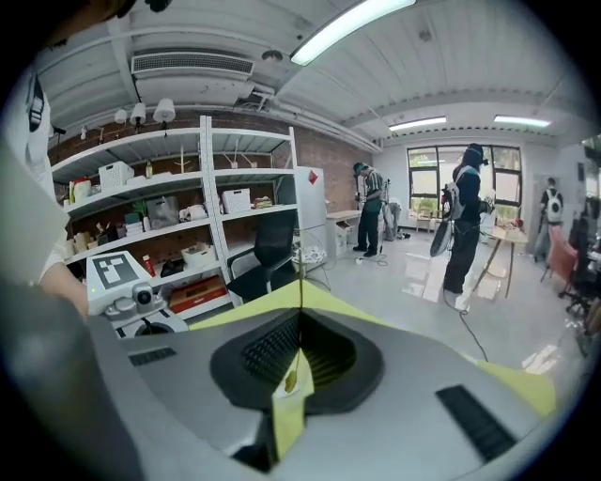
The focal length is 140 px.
- For this image, determine the depth of the spot at pixel x=425, y=224.
- 2.99 m
- how far past the spot at pixel x=244, y=246 is the spot at pixel x=366, y=210, depth-wise
- 0.54 m
- From the camera's point of view, which is nearer: the spot at pixel x=245, y=291 or the spot at pixel x=402, y=221?
- the spot at pixel x=245, y=291
- Is the spot at pixel x=397, y=122 less than 0.9 m away from where the picture was taken?
- no
